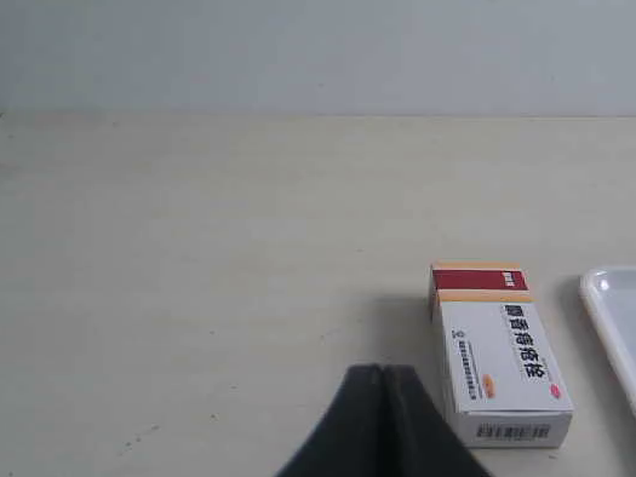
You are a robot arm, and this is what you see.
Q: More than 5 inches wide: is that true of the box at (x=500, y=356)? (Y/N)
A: N
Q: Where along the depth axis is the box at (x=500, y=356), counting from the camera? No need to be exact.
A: Approx. 33 centimeters
